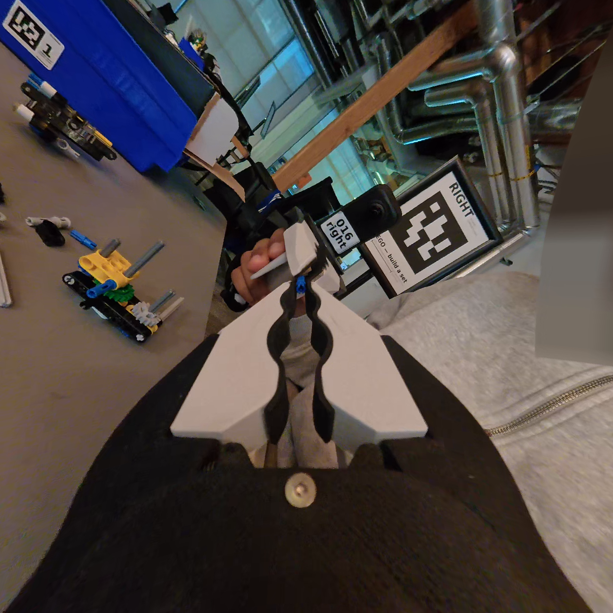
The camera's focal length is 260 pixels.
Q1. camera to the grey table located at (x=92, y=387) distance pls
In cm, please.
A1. 13.6cm

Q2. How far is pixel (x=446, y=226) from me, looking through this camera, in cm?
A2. 68.7cm

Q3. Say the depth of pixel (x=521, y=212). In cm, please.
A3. 251.2cm

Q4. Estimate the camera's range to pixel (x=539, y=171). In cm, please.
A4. 263.0cm

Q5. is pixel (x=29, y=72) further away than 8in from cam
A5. yes

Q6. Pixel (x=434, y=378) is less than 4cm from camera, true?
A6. no

